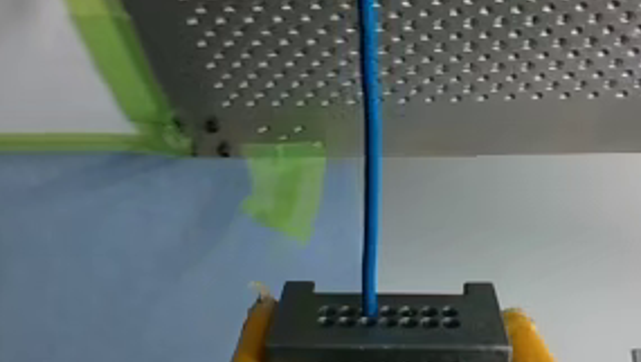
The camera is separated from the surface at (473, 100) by 513 mm.
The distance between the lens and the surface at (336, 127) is 558 mm.
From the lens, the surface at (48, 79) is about 566 mm away.
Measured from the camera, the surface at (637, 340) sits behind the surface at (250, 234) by 140 mm.
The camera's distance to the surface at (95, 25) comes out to 508 mm.
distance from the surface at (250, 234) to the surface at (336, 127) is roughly 236 mm
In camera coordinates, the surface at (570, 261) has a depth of 810 mm.
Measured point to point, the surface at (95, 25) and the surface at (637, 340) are 780 mm apart.
